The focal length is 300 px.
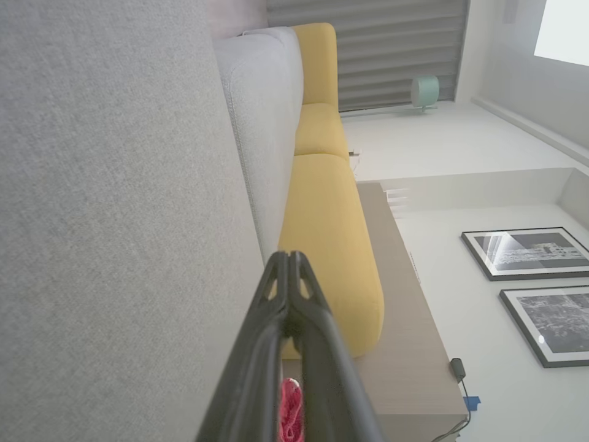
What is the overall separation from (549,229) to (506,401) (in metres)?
1.231

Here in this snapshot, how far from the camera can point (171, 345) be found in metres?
0.231

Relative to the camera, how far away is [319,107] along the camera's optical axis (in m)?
2.551

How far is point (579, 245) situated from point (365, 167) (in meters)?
1.331

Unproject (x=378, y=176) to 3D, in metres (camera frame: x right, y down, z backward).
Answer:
(0.575, -0.305, -2.099)

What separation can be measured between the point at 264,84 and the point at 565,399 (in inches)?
57.95

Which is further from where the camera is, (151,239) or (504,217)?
(504,217)

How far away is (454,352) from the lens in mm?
1220

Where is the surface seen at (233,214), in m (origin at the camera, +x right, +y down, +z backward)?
(-0.080, -0.008, -0.394)

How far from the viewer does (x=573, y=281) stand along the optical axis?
1.442 meters

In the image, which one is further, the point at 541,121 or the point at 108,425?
the point at 541,121

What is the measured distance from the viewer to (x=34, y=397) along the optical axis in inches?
5.02

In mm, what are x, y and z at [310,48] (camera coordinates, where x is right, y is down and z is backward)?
(135, -1437, -2554)

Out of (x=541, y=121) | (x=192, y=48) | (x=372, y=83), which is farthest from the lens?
(x=372, y=83)

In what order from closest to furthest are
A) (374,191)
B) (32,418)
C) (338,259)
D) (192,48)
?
(32,418) < (192,48) < (338,259) < (374,191)

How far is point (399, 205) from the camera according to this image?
212.3 cm

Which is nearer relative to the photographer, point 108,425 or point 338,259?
point 108,425

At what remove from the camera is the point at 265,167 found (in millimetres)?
764

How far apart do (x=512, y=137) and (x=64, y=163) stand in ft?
9.879

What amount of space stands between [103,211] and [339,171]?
4.677 feet

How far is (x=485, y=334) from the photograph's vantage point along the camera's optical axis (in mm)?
1278

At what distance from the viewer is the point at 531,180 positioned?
78.14 inches

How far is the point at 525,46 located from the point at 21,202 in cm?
366.5
